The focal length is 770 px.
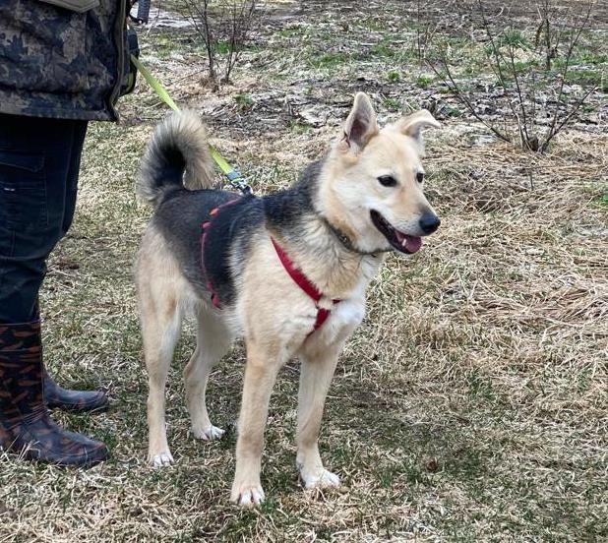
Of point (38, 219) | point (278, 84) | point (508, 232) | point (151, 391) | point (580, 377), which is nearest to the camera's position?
point (38, 219)

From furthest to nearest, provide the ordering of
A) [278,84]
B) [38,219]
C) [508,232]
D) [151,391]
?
[278,84] → [508,232] → [151,391] → [38,219]

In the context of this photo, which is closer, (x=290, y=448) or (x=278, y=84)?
(x=290, y=448)

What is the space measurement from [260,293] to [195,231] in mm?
518

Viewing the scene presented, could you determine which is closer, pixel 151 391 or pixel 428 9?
pixel 151 391

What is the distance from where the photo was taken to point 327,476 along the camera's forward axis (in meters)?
3.05

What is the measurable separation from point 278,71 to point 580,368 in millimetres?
6239

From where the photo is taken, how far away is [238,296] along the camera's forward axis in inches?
115

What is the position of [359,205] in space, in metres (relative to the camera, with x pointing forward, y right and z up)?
(2.76, 0.20, 0.24)

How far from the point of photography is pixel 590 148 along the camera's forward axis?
6383mm

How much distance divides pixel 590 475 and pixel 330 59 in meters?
6.97

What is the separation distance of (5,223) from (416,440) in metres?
1.93

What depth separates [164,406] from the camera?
3.33m

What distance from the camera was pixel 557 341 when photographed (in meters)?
4.08

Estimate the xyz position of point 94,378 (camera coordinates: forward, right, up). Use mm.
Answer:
(3811, -1029, -526)

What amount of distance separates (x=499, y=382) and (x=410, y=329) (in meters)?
0.59

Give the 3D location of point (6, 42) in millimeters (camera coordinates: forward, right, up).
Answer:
(2389, -918, 706)

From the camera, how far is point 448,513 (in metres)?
2.90

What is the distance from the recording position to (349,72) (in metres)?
8.67

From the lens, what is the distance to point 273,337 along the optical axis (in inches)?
109

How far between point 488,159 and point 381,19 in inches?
256

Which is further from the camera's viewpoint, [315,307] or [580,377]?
[580,377]

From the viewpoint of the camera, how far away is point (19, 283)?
278 centimetres
